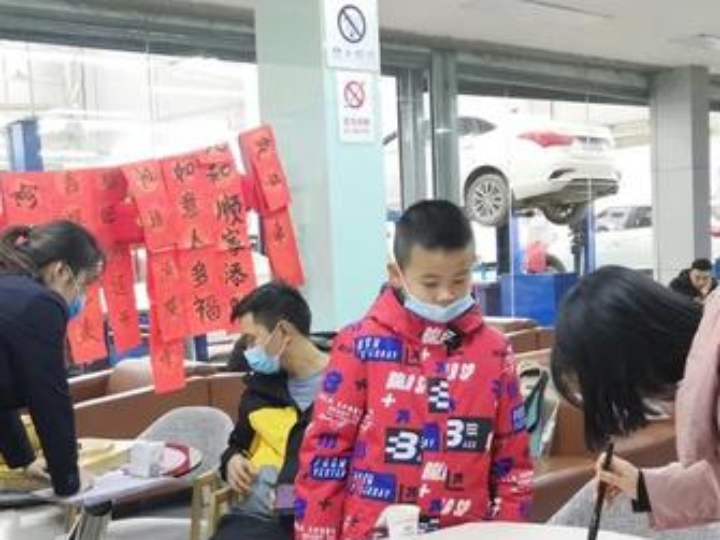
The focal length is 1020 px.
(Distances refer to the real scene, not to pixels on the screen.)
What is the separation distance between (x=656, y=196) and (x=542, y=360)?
18.5 ft

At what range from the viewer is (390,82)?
8.07 m

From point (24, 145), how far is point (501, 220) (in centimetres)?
435

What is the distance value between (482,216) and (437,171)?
85 centimetres

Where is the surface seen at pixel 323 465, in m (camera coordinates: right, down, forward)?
(-0.08, 0.44, 2.26)

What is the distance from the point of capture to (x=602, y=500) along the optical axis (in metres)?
1.90

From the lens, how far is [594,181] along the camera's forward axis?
9437 millimetres

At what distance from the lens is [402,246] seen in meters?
2.25

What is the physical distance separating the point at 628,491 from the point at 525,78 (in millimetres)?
7441

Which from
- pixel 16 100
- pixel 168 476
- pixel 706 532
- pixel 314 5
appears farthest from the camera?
pixel 16 100

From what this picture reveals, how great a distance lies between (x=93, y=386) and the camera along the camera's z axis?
229 inches

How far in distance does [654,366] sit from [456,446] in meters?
0.82

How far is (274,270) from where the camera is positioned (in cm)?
491

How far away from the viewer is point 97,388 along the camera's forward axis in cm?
583

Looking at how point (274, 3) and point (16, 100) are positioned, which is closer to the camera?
point (274, 3)

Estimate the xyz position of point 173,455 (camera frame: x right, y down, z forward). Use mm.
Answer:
(-571, 566, 3101)

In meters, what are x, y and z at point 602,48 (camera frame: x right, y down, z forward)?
(2.06, -1.87, 8.78)

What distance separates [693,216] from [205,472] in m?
7.68

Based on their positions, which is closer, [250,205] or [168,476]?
[168,476]

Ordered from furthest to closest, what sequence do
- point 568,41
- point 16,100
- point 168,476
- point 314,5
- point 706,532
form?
point 568,41 > point 16,100 > point 314,5 > point 168,476 > point 706,532

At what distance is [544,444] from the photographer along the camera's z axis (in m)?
4.20

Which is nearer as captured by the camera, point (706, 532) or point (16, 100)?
point (706, 532)

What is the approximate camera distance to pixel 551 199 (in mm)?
9362
